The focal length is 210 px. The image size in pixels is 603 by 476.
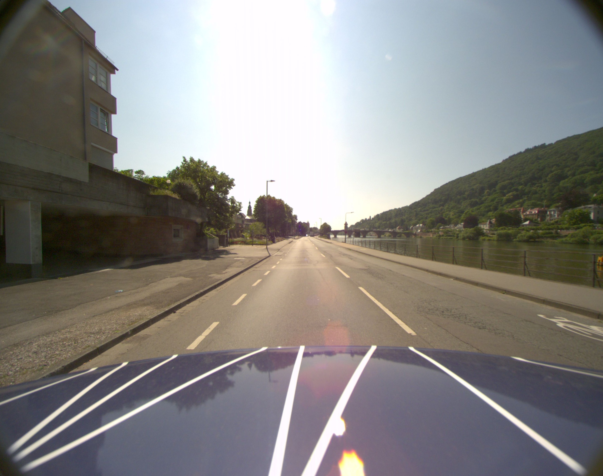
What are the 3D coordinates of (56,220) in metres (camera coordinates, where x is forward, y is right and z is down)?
(11.80, -13.72, -1.11)

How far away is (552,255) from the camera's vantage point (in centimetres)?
748

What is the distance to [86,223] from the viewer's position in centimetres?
1195

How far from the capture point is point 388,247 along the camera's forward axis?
2224cm

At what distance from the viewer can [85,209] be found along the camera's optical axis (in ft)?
28.1

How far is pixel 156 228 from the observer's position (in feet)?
44.8

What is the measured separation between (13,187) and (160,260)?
6942mm

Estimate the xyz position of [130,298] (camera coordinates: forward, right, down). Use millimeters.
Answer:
(5728, -4656, 1569)

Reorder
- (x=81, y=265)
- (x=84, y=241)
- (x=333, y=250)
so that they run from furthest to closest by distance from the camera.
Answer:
(x=333, y=250) → (x=84, y=241) → (x=81, y=265)

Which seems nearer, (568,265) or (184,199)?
(568,265)

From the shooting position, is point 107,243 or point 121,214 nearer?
point 121,214

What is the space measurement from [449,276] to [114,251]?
1762 centimetres

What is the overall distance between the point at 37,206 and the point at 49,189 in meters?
0.76

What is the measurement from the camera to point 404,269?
39.1ft

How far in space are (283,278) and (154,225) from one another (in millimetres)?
10170

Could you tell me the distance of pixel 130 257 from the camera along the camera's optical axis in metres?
12.6

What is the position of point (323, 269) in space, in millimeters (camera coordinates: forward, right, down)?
(10704, 1052, 1473)

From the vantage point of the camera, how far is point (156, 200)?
12220 millimetres

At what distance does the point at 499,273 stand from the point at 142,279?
15.3 metres

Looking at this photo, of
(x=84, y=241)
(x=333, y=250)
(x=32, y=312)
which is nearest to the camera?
(x=32, y=312)

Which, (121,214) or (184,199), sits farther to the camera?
(184,199)

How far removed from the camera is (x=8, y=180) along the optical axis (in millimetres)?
6303

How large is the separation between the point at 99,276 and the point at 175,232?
25.8ft
